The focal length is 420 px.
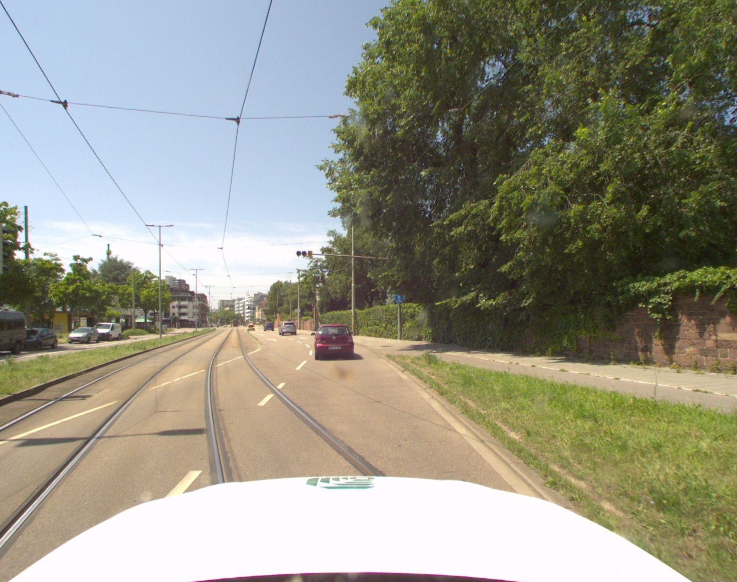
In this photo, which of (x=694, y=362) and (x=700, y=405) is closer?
(x=700, y=405)

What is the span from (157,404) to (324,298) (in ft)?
150

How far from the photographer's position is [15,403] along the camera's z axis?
26.0 ft

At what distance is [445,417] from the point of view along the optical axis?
6796 mm

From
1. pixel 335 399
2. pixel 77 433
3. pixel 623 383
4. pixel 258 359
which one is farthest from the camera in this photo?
pixel 258 359

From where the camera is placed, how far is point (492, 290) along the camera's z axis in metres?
16.9

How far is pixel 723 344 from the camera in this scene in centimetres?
1056

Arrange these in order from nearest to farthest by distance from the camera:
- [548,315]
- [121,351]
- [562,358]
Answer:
[562,358] < [548,315] < [121,351]

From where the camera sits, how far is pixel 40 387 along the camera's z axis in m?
9.31

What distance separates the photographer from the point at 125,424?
619cm

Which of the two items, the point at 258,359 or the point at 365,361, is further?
the point at 258,359

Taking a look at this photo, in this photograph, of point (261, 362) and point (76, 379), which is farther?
point (261, 362)

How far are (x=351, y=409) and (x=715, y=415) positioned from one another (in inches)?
203

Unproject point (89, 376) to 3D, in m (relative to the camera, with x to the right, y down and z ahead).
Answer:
(-8.77, 2.65, 12.26)

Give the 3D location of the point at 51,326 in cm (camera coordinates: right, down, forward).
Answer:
(-4726, 520, 5820)

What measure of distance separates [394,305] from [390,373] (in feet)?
60.6

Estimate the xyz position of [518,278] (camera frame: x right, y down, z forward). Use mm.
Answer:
(5269, -412, 15591)

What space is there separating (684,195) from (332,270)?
49565mm

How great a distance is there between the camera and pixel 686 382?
30.7 ft

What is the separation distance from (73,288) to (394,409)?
4664 centimetres

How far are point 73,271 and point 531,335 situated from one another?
48406 millimetres

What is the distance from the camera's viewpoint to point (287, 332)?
158ft

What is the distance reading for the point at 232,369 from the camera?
1412 centimetres
